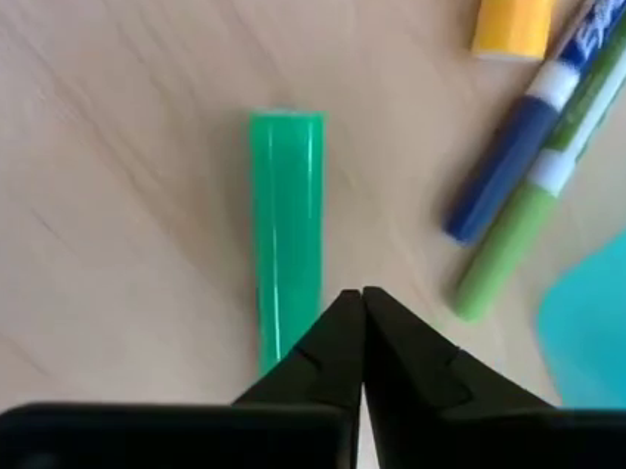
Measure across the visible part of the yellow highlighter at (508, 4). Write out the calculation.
Real size ≈ 1.8 cm
Endpoints: (483, 0), (553, 13)
Apparent size = √((553 - 483)² + (13 - 0)²) = 71 px
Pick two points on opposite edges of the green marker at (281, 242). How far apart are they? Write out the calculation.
Real size ≈ 1.7 cm
Endpoints: (254, 242), (321, 242)
Apparent size = 321 - 254 = 67 px
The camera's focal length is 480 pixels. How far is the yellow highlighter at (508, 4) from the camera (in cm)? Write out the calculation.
Depth = focal length · real size / apparent size = 480 · 1.8 / 71 = 12.2 cm
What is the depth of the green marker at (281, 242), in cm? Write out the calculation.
Depth = focal length · real size / apparent size = 480 · 1.7 / 67 = 12.2 cm
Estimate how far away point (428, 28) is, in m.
0.126
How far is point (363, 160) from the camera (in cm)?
13.1
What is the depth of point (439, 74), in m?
0.131
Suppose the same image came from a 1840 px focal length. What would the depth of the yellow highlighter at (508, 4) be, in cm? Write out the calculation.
Depth = focal length · real size / apparent size = 1840 · 1.8 / 71 = 46.6 cm
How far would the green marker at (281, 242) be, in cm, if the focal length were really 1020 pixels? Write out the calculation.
Depth = focal length · real size / apparent size = 1020 · 1.7 / 67 = 25.9 cm
